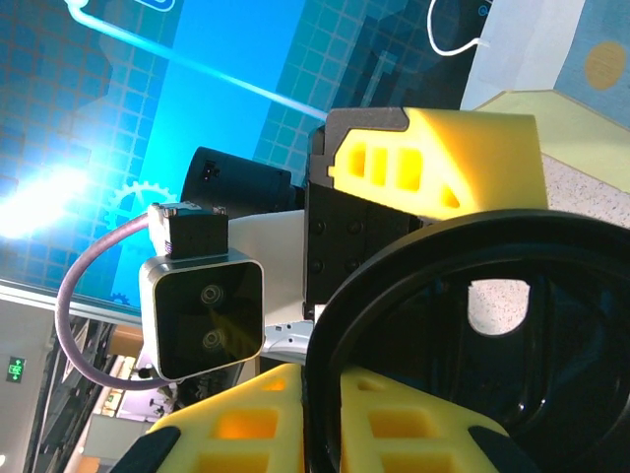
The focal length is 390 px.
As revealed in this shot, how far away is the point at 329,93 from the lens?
28.91 inches

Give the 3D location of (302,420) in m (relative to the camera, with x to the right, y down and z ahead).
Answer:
(-0.002, 0.031, 0.066)

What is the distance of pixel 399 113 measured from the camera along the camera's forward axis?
10.0cm

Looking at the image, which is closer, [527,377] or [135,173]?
[527,377]

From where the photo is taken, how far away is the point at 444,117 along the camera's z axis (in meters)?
0.09

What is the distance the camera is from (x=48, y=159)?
0.69 meters

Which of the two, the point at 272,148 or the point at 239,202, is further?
the point at 272,148

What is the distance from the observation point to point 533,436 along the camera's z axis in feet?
0.30

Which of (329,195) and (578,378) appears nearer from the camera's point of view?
(578,378)

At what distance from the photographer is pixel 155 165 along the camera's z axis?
730 millimetres

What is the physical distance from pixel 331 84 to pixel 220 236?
65.6 centimetres

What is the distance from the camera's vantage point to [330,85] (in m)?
0.73

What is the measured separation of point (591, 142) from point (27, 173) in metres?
0.84

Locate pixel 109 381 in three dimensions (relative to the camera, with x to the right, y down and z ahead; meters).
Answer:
(-0.091, 0.062, 0.169)

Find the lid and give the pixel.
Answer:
[472, 325]

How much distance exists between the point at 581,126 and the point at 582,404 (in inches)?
10.86

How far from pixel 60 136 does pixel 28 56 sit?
0.427 feet

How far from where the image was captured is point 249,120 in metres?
0.73
